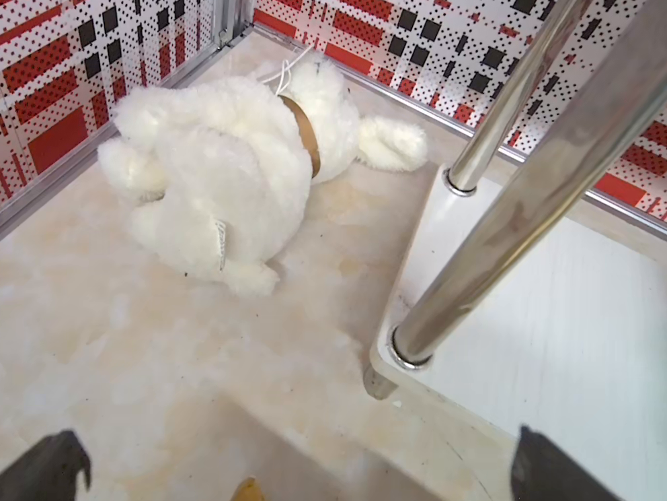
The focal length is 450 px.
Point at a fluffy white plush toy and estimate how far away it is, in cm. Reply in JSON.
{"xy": [222, 153], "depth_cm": 29.9}
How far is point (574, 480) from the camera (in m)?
0.077
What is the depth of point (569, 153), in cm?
16.2
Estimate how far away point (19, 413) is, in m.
0.291
